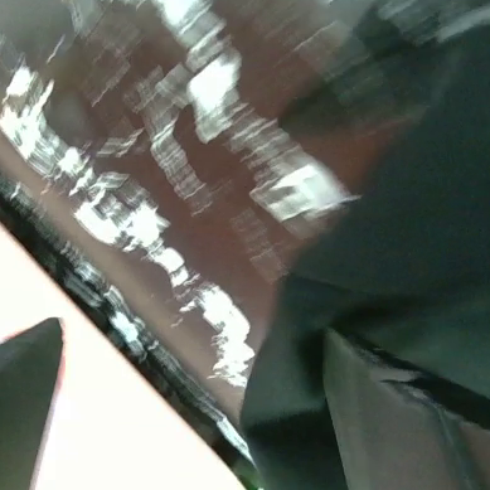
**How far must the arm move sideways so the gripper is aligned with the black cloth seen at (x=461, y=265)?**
For the black cloth: 61 millimetres to the right.

